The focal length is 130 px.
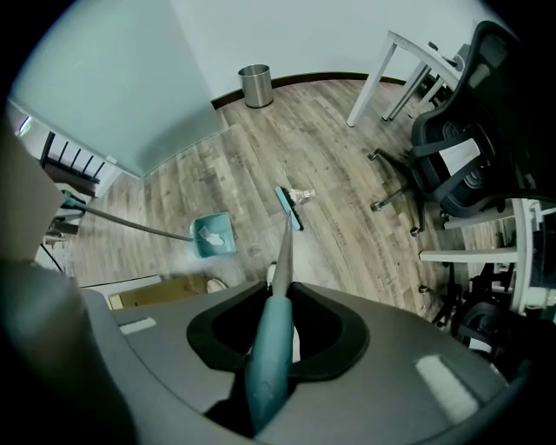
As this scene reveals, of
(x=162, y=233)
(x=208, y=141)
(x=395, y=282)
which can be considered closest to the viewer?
(x=162, y=233)

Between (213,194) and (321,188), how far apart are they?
2.230 feet

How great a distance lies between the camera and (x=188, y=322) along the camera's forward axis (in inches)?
1.72

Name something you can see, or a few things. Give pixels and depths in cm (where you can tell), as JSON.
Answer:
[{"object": "dustpan", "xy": [214, 234], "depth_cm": 72.4}, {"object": "steel bin", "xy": [254, 86]}]

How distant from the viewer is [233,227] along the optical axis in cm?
73.6

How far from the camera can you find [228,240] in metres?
0.718

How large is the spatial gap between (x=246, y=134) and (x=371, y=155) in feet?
2.984

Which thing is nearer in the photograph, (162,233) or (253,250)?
(162,233)

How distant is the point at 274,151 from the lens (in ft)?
2.659

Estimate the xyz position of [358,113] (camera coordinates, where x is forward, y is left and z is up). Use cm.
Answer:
(70.0, -55.5, 75.3)

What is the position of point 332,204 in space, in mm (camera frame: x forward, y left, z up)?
(744, -307, 85)

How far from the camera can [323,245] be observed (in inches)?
27.85

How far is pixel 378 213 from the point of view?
73.0cm

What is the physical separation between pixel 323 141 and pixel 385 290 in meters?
1.089

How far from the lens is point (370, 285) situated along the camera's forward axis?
2.158ft

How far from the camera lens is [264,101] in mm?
851

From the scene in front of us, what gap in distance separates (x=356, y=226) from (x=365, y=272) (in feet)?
0.936

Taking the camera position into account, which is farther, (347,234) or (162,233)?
(347,234)
